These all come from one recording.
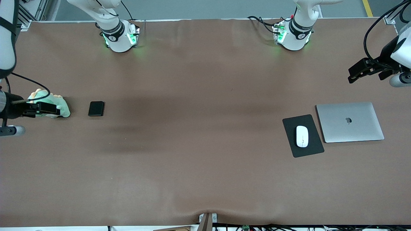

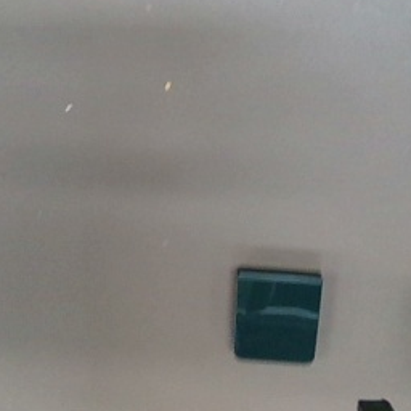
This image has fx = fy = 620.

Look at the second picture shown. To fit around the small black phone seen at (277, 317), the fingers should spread 70mm.
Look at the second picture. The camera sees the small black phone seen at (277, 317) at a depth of 526mm.
